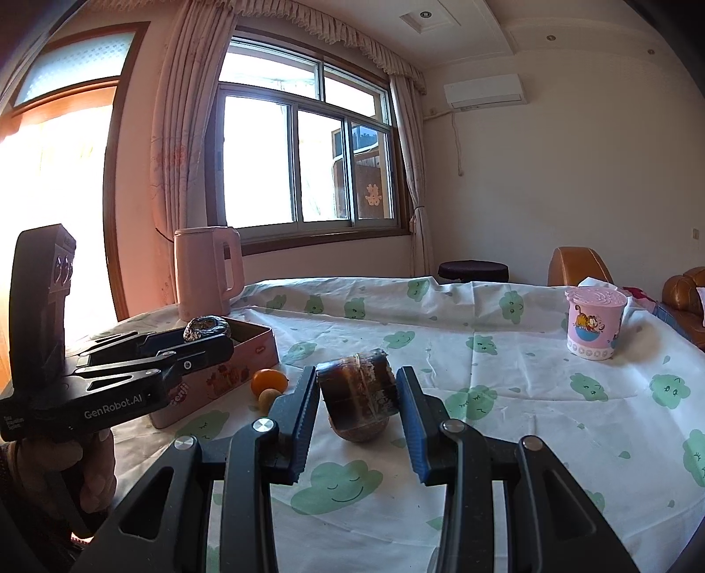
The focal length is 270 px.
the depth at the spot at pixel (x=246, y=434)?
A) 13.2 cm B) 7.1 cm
B
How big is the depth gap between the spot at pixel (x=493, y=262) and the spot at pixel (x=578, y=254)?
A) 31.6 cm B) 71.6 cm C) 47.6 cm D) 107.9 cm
D
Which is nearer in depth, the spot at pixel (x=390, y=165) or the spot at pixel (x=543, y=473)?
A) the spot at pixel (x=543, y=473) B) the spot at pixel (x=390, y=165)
A
